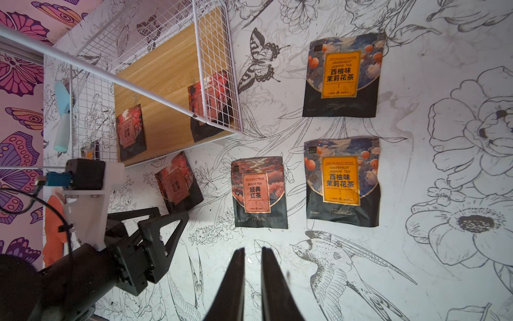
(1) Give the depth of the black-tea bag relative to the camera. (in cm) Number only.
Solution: 24.8
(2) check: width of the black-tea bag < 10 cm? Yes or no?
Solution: Yes
